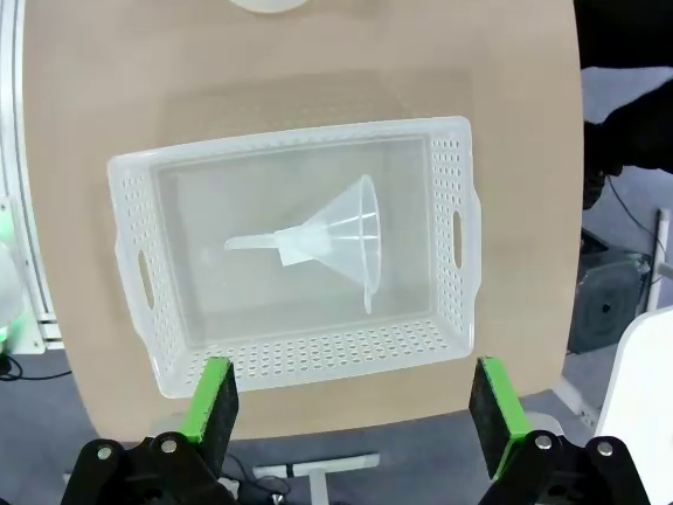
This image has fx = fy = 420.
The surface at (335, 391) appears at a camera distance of 45.1 centimeters.
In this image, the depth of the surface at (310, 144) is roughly 38.0 centimeters.
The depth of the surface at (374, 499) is 162.2 centimeters.
